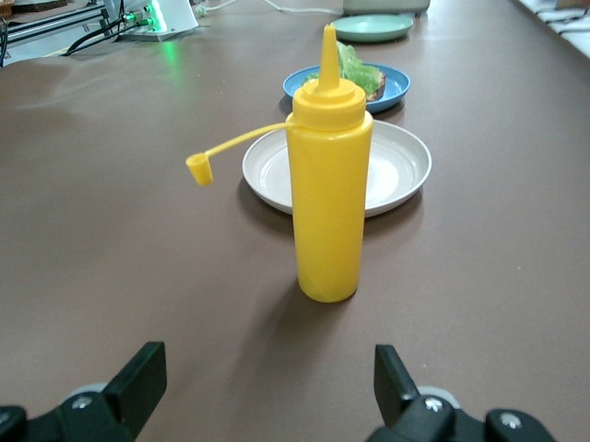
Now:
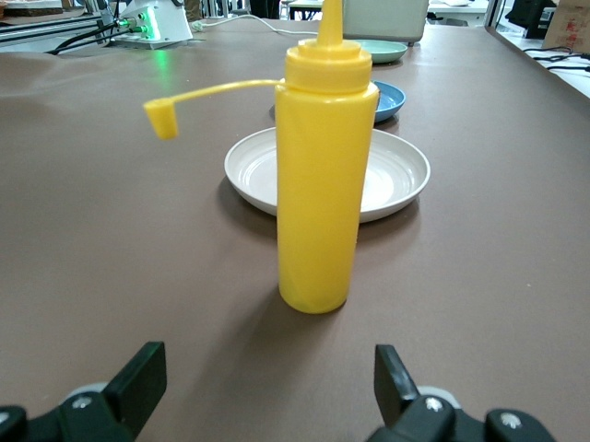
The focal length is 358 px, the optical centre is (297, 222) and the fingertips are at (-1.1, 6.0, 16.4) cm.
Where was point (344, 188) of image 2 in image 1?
[348, 205]
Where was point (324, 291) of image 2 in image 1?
[337, 285]
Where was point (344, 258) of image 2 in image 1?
[352, 257]
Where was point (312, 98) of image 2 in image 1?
[318, 135]
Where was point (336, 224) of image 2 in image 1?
[344, 232]
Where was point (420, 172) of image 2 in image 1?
[423, 164]
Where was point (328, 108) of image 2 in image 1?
[331, 143]
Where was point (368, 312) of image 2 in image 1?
[376, 299]
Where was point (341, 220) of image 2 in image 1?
[348, 229]
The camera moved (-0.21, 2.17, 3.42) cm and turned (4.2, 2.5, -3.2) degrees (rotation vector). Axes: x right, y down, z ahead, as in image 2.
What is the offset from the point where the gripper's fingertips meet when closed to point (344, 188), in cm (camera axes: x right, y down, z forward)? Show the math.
Match in image 1: (348, 205)
Lens distortion: small
With the camera's turn undone = (348, 205) rotated by (-4.2, -2.5, 3.2) degrees = (332, 234)
Disparity in y = 234 − 188 = 46 px
Pixels from centre = 234 − 222 = 12 px
Depth = (focal length × move down − pixels from centre × move ahead) / disparity = (358 × 2.17 − 12 × 3.42) / 46 = (776.86 − 41.04) / 46 = 735.82 / 46 = 16.0 cm
Right of the camera = (x − centre x) × depth / focal length = (344 − 297) × 16.0 / 358 = 2.1 cm
Down from the camera = (y − centre y) × depth / focal length = (188 − 222) × 16.0 / 358 = -1.5 cm
From the fingertips = (right, down, depth) − fingertips = (2.1, -1.5, 16.0) − (-1.1, 6.0, 16.4) = (3.2, -7.5, -0.4) cm
Between the fingers? no
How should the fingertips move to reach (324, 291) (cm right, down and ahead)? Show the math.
Match in image 1: (337, 285)
Lens distortion: small
With the camera's turn undone = (337, 285) rotated by (-4.2, -2.5, 3.2) degrees = (317, 314)
Disparity in y = 314 − 291 = 23 px
Pixels from centre = 314 − 222 = 92 px
Depth = (focal length × move down − pixels from centre × move ahead) / disparity = (358 × 2.17 − 92 × 3.42) / 23 = (776.86 − 314.64) / 23 = 462.22 / 23 = 20.1 cm
Right of the camera = (x − centre x) × depth / focal length = (324 − 297) × 20.1 / 358 = 1.5 cm
Down from the camera = (y − centre y) × depth / focal length = (291 − 222) × 20.1 / 358 = 3.9 cm
From the fingertips = (right, down, depth) − fingertips = (1.5, 3.9, 20.1) − (-1.1, 6.0, 16.4) = (2.6, -2.1, 3.7) cm
Between the fingers? no
